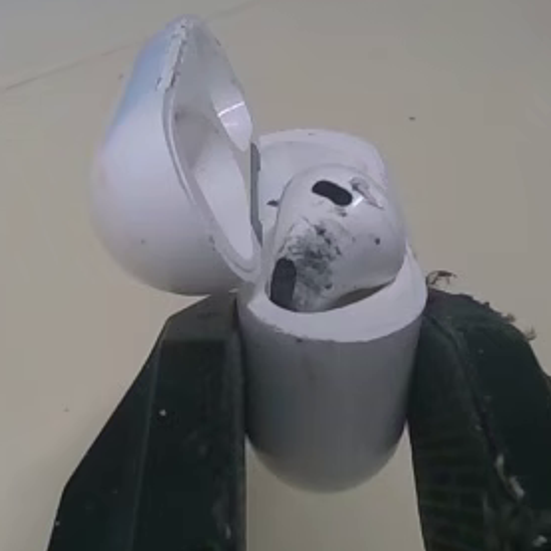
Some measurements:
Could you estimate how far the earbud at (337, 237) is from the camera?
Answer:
It's 3.0in away.
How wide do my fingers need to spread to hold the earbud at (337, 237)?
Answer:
I'd estimate 0.5in.
